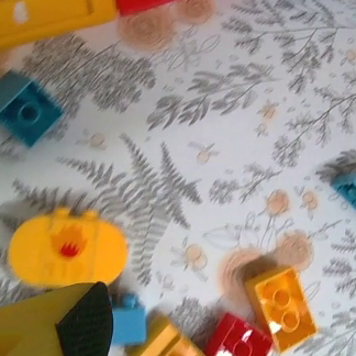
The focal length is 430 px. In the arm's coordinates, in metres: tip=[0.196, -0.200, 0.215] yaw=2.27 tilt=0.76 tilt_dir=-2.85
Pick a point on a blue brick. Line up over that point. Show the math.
Blue brick: pixel (19, 107)
Spot straight below the gripper: (133, 267)
Gap right in the picture: about -0.073 m
Gap up in the picture: about 0.093 m
Picture right, in the arm's axes = (cos(yaw), sin(yaw)) = (cos(2.27), sin(2.27)) = (-0.644, 0.765)
Picture up, in the arm's axes = (-sin(yaw), cos(yaw)) = (-0.765, -0.644)
Move = gap right * picture right + gap up * picture up = -0.073 * (-0.644, 0.765) + 0.093 * (-0.765, -0.644) = (-0.024, -0.116) m
New position = tip + move = (0.196, -0.200) + (-0.024, -0.116) = (0.172, -0.316) m
Length of the move = sqrt((-0.024)^2 + (-0.116)^2) = 0.118 m
Lined up to begin with (within 0.02 m)? 0.118 >= 0.02, so no
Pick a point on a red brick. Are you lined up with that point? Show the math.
Red brick: pixel (239, 348)
Spot straight below the gripper: (133, 267)
Gap right in the picture: about 0.065 m
Gap up in the picture: about -0.051 m
Picture right, in the arm's axes = (cos(yaw), sin(yaw)) = (cos(2.27), sin(2.27)) = (-0.644, 0.765)
Picture up, in the arm's axes = (-sin(yaw), cos(yaw)) = (-0.765, -0.644)
Move = gap right * picture right + gap up * picture up = 0.065 * (-0.644, 0.765) + (-0.051) * (-0.765, -0.644) = (-0.003, 0.083) m
New position = tip + move = (0.196, -0.200) + (-0.003, 0.083) = (0.193, -0.117) m
Length of the move = sqrt((-0.003)^2 + 0.083^2) = 0.083 m
Lined up (within 0.02 m)? 0.083 >= 0.02, so no
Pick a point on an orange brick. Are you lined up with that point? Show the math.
Orange brick: pixel (280, 299)
Spot straight below the gripper: (133, 267)
Gap right in the picture: about 0.096 m
Gap up in the picture: about -0.023 m
Picture right, in the arm's axes = (cos(yaw), sin(yaw)) = (cos(2.27), sin(2.27)) = (-0.644, 0.765)
Picture up, in the arm's axes = (-sin(yaw), cos(yaw)) = (-0.765, -0.644)
Move = gap right * picture right + gap up * picture up = 0.096 * (-0.644, 0.765) + (-0.023) * (-0.765, -0.644) = (-0.044, 0.088) m
New position = tip + move = (0.196, -0.200) + (-0.044, 0.088) = (0.152, -0.112) m
Length of the move = sqrt((-0.044)^2 + 0.088^2) = 0.098 m
Lined up (within 0.02 m)? 0.098 >= 0.02, so no
